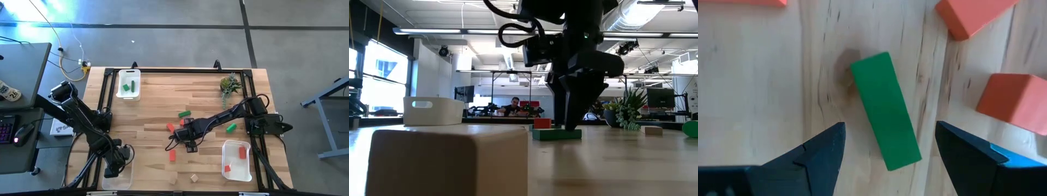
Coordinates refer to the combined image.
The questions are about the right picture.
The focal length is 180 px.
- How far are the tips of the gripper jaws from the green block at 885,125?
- It's 0.8 cm.
